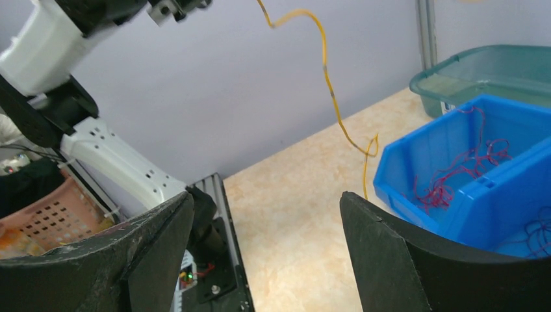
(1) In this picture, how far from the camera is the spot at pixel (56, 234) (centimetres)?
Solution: 72.4 centimetres
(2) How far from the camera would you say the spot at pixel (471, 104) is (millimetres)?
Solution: 470 millimetres
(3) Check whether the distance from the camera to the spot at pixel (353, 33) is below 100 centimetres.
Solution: yep
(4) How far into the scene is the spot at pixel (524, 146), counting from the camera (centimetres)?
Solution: 43.9 centimetres
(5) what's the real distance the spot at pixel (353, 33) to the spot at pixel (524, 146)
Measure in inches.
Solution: 19.6 inches
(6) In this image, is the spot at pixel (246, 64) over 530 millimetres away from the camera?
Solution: yep
